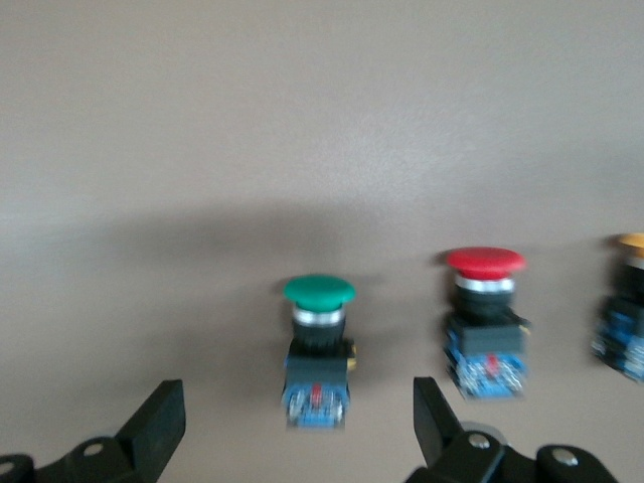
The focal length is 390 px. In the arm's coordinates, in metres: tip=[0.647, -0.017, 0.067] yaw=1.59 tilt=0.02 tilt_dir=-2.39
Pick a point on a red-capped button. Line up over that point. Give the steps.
Red-capped button: pixel (475, 262)
Spot straight below the gripper: (304, 345)
Gap right in the image ≈ 0.090 m
Gap up in the image ≈ 0.044 m
Image right, in the arm's axes = (cos(yaw), sin(yaw)) = (cos(1.59), sin(1.59)) = (-0.019, 1.000)
Image up, in the arm's axes = (-sin(yaw), cos(yaw)) = (-1.000, -0.019)
Move = gap right * image right + gap up * image up = 0.090 * (-0.019, 1.000) + 0.044 * (-1.000, -0.019) = (-0.046, 0.089) m
Target = tip + move = (0.647, -0.017) + (-0.046, 0.089) = (0.601, 0.072) m
Length of the move = sqrt((-0.046)^2 + 0.089^2) = 0.100 m
Lined up before the move (within 0.02 m)? 0.100 >= 0.02, so no
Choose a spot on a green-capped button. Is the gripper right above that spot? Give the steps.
Green-capped button: pixel (312, 292)
Spot straight below the gripper: (304, 345)
Gap right in the image ≈ 0.006 m
Gap up in the image ≈ 0.030 m
Image right, in the arm's axes = (cos(yaw), sin(yaw)) = (cos(1.59), sin(1.59)) = (-0.019, 1.000)
Image up, in the arm's axes = (-sin(yaw), cos(yaw)) = (-1.000, -0.019)
Move = gap right * image right + gap up * image up = 0.006 * (-0.019, 1.000) + 0.030 * (-1.000, -0.019) = (-0.030, 0.005) m
Target = tip + move = (0.647, -0.017) + (-0.030, 0.005) = (0.617, -0.012) m
Length of the move = sqrt((-0.030)^2 + 0.005^2) = 0.030 m
Lined up (within 0.02 m)? 0.030 >= 0.02, so no
